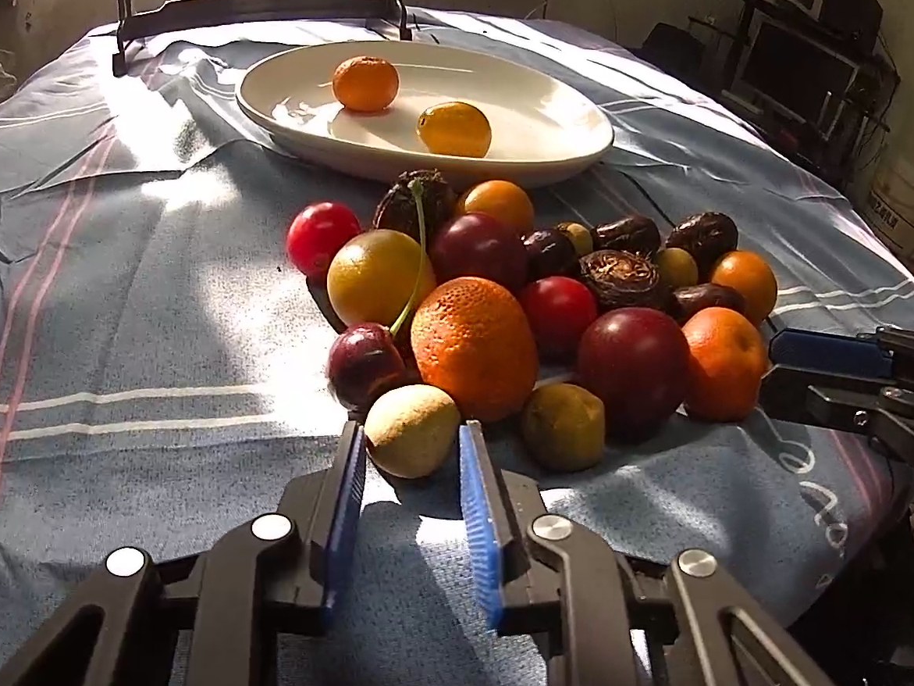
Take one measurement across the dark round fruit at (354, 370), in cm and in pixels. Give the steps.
Real span: about 2.3 cm
Edge pixels: (329, 387), (394, 344)
Span in the image = sqrt((394 - 329)^2 + (387 - 344)^2) = 78 px
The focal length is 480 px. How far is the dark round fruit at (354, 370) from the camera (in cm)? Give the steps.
Distance = focal length * real span / span in the image = 480 * 2.3 / 78 = 14.2 cm
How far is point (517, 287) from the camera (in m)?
0.176
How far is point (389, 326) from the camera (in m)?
0.159
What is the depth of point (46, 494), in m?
0.110
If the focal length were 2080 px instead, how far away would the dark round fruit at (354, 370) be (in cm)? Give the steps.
Distance = focal length * real span / span in the image = 2080 * 2.3 / 78 = 61.3 cm
